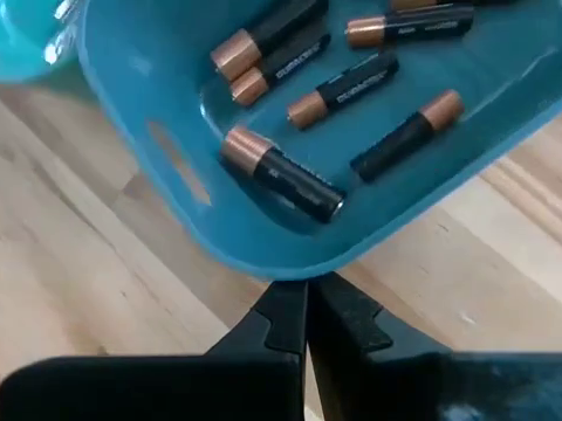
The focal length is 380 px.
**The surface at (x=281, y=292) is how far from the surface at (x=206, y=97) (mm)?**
Approximately 98 mm.

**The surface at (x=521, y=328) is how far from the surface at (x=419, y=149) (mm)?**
Approximately 72 mm.

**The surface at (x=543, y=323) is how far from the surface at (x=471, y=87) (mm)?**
Approximately 86 mm.

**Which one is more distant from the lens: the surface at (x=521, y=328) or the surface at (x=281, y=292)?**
It's the surface at (x=521, y=328).

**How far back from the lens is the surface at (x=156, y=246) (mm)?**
About 158 mm.

